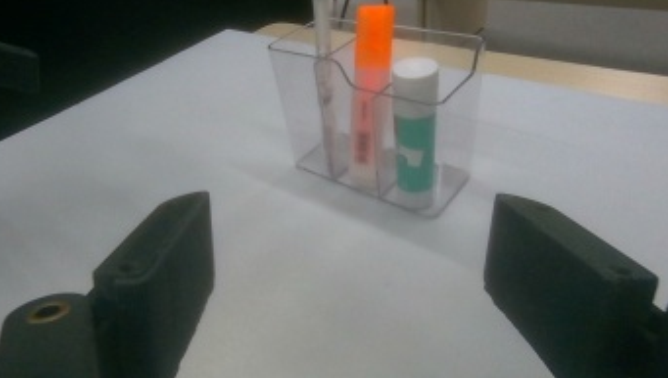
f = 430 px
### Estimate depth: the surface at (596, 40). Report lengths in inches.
The surface at (596, 40) sits about 78.4 inches away.

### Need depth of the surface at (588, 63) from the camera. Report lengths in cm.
That's 184.3 centimetres.

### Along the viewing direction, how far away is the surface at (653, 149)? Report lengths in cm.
Approximately 31.6 centimetres.

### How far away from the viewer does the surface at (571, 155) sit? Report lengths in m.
That's 0.321 metres.

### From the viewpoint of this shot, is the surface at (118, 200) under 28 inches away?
yes

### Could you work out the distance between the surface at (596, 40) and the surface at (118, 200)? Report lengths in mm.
Looks like 2250 millimetres.

